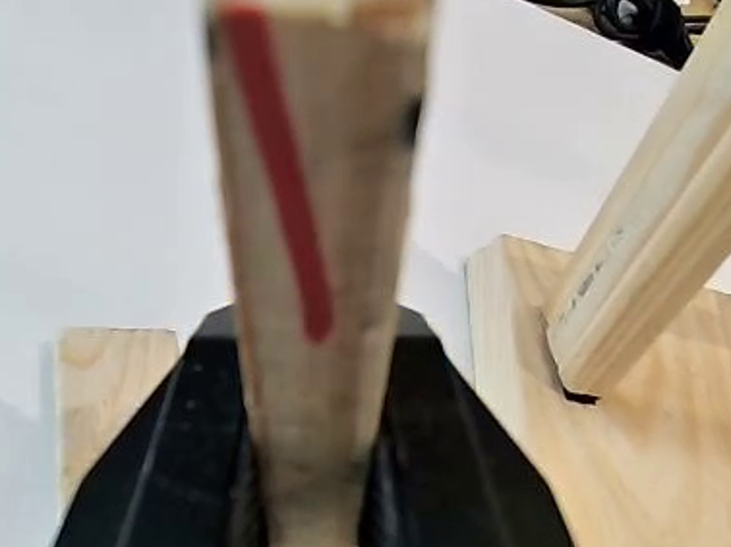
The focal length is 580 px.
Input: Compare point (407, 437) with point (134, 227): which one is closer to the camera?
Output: Point (407, 437)
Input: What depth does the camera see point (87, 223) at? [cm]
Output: 19.5 cm
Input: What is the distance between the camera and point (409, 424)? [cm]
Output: 6.3 cm
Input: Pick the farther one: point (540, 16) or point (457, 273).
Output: Point (540, 16)
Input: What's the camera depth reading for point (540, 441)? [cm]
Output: 19.1 cm
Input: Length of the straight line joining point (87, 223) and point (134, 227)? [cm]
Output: 1.5 cm
